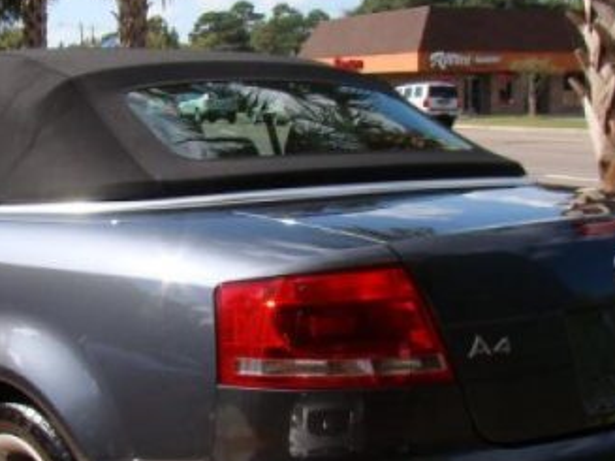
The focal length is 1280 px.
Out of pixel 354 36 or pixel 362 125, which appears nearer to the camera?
pixel 362 125

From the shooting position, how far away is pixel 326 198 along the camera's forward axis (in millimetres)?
3241

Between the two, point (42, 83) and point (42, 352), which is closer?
point (42, 352)

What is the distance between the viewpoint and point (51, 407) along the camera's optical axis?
286 centimetres

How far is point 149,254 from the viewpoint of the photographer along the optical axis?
2810 millimetres

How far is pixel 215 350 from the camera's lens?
2609mm

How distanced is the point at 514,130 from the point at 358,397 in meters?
45.8

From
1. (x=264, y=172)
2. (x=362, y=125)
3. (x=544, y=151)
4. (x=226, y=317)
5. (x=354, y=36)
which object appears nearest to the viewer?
(x=226, y=317)

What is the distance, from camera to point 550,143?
36112 millimetres

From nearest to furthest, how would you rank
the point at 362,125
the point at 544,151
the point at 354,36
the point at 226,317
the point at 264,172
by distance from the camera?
the point at 226,317, the point at 264,172, the point at 362,125, the point at 544,151, the point at 354,36

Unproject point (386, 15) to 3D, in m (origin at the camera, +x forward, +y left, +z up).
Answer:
(73.74, -4.34, 12.03)

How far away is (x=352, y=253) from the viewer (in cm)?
264

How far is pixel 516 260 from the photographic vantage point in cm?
278

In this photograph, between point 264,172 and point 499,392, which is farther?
point 264,172

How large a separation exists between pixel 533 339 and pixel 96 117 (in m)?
1.32

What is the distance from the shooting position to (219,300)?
2629 mm

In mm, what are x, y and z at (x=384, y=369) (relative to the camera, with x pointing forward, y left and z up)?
(2566, -151, -277)

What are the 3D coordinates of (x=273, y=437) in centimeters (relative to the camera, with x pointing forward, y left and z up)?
(254, 7, -41)

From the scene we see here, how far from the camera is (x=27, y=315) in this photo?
118 inches

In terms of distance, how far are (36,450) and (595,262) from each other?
1.34 metres

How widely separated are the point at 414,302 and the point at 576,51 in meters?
5.19

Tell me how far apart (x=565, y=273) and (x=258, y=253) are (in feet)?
2.23

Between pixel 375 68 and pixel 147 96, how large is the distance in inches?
2675
